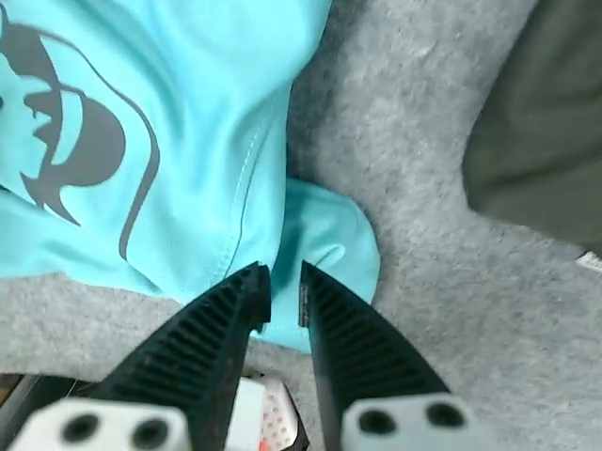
Between the spot at pixel (83, 173) and the spot at pixel (436, 437), the nearer to the camera turns out to be the spot at pixel (436, 437).
The depth of the spot at pixel (98, 406) is 0.08 m.
The distance from the camera to the spot at pixel (55, 329) comes out to 0.27 m.
The estimated distance from the spot at pixel (436, 437) to the spot at pixel (55, 329) is 0.26 m.
The camera sees the spot at pixel (293, 209) at a depth of 0.20 m.
The distance from the camera to the spot at pixel (478, 349) comes out to 0.26 m.
The depth at the spot at pixel (398, 209) is 0.21 m.
The estimated distance from the spot at pixel (398, 209) to the spot at pixel (83, 173) is 0.15 m.
